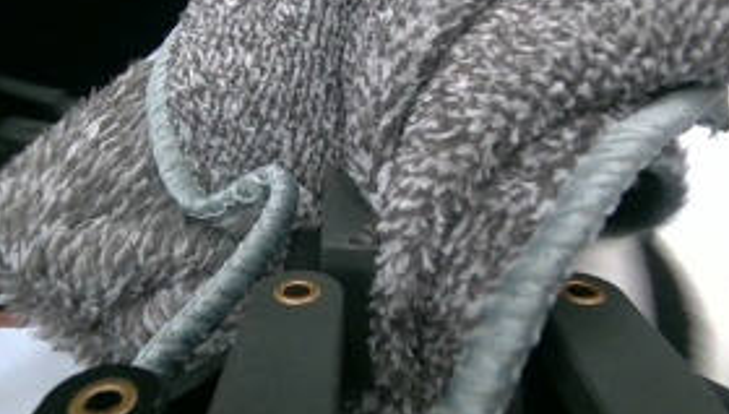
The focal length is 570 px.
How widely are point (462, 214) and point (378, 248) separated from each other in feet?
0.042

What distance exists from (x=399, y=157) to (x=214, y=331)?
0.043 m

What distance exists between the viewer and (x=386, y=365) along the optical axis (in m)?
0.076

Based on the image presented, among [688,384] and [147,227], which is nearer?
[688,384]

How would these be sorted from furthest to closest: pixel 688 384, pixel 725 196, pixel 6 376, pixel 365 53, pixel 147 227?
pixel 6 376 > pixel 725 196 > pixel 147 227 > pixel 365 53 > pixel 688 384

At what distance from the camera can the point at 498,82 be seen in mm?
72

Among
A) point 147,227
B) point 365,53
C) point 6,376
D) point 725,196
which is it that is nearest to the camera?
point 365,53

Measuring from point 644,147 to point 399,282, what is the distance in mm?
36

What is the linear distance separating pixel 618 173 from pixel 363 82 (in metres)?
0.038

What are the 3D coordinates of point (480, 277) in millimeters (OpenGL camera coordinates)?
(14, -9, -72)

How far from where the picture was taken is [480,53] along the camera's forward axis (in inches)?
2.94

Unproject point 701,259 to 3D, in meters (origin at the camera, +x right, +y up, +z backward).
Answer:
(0.170, -0.026, -0.288)

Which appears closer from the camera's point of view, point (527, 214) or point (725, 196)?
point (527, 214)

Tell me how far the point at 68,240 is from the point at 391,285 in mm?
93

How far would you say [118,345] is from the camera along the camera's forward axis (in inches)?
4.74

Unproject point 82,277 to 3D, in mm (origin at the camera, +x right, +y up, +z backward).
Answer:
(-66, -16, -131)

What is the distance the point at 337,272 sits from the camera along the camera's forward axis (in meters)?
0.082

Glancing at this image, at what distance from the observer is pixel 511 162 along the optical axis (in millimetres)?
73

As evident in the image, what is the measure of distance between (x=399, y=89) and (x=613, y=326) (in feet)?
0.136

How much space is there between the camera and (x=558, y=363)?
2.67 inches

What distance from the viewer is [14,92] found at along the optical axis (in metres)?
0.187

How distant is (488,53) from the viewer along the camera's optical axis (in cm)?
7.4

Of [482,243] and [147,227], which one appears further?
[147,227]
